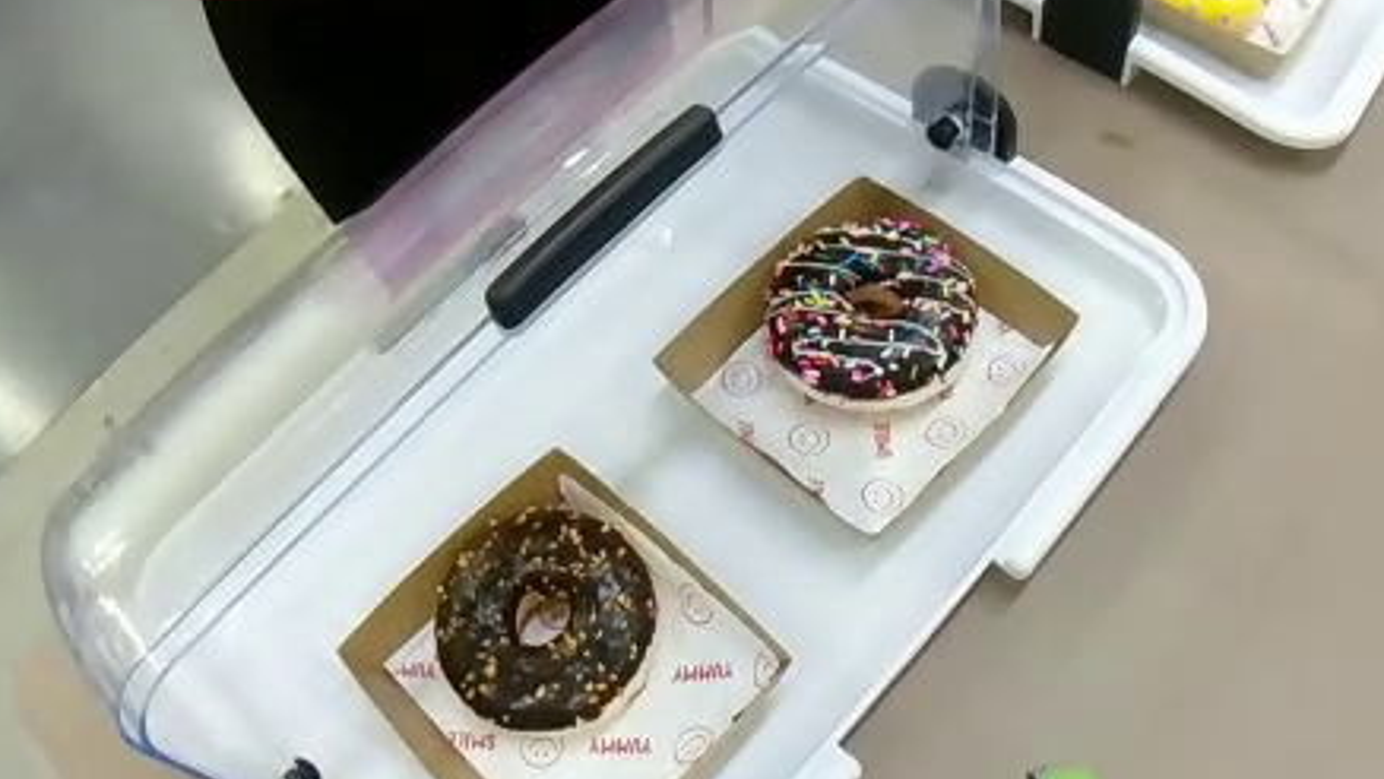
Please work out how wide the chocolate donut at pixel (x=562, y=568) is. Roughly is fine. around 9 cm
What distance separates the chocolate donut at pixel (x=562, y=568) from the camera? Roughly is fine. around 46 cm
